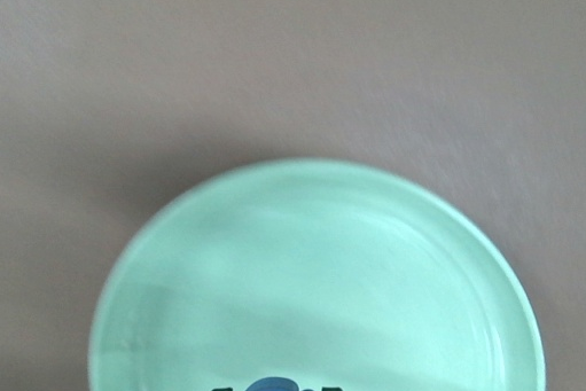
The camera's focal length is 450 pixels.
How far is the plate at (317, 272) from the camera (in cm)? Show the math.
Actual span ≈ 18.8 cm
Edges: (97, 305), (538, 331)
Span in pixels = √((538 − 97)² + (331 − 305)²) = 442 px
Distance from the camera = focal length × actual span / span in pixels = 450 × 18.8 / 442 = 19.1 cm
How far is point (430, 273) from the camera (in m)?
0.198
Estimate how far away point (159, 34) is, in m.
0.196
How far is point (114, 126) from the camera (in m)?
0.205
